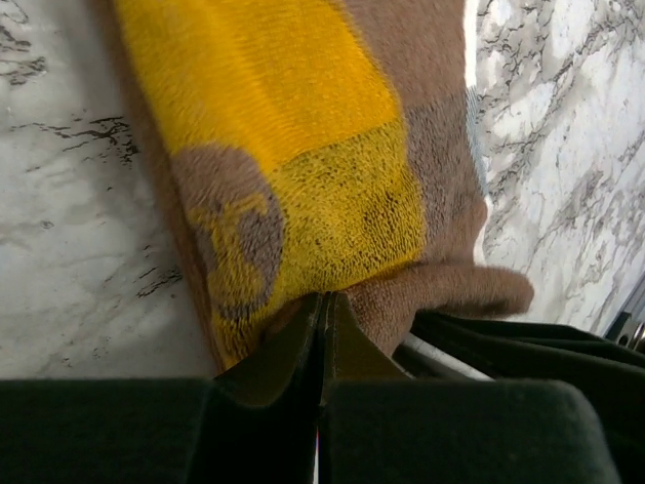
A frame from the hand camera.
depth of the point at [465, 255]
roughly 0.189 m

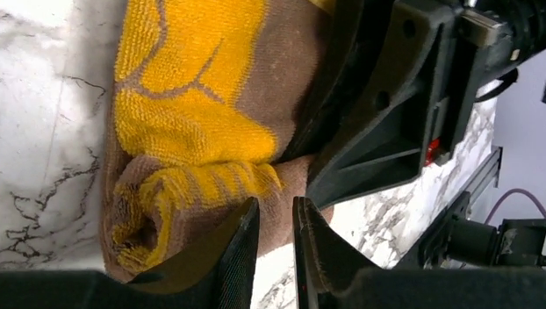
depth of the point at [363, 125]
roughly 0.176 m

